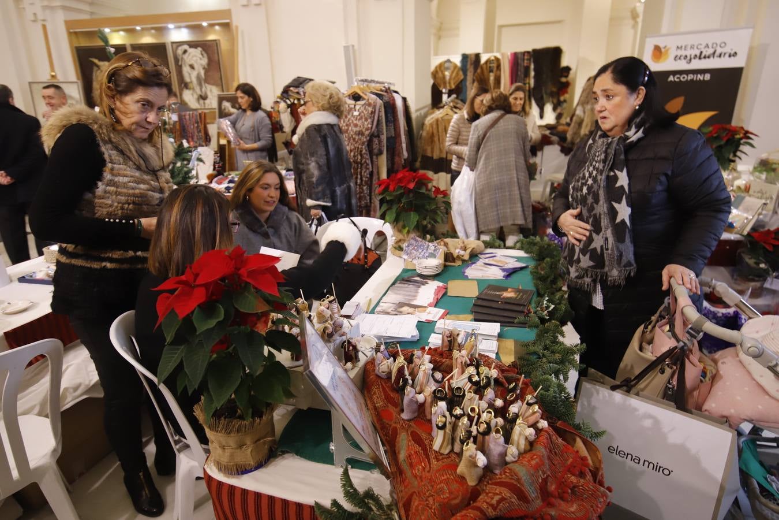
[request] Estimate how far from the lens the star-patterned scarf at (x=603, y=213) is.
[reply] 6.8 feet
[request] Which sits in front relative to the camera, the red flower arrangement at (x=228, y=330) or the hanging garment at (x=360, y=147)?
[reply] the red flower arrangement
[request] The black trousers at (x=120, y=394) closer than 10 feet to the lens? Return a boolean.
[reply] true
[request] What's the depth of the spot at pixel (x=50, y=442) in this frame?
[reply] 6.4 feet
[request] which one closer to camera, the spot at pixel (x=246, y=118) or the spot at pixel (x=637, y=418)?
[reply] the spot at pixel (x=637, y=418)
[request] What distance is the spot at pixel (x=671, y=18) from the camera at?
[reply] 16.1 feet
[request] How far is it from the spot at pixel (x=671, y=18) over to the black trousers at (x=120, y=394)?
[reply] 17.7 feet
